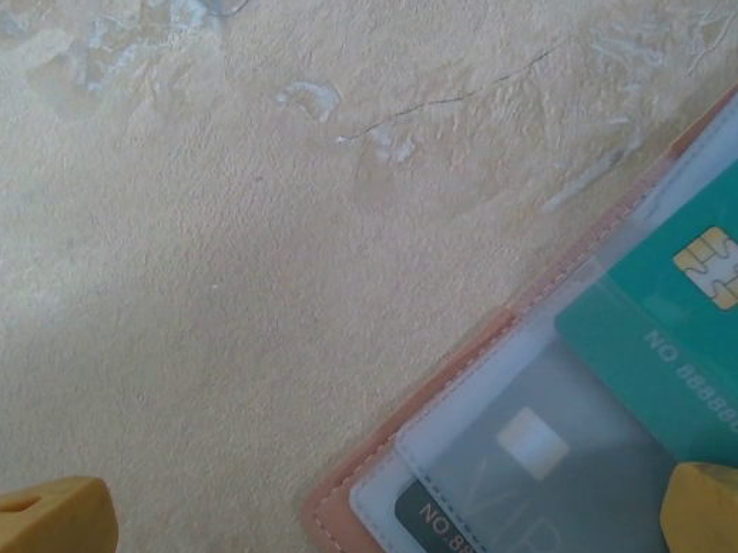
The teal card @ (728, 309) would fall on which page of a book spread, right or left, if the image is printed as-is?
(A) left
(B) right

(B) right

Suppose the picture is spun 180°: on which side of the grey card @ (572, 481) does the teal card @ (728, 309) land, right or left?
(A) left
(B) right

(A) left

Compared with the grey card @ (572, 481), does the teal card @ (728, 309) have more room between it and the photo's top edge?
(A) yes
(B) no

(B) no

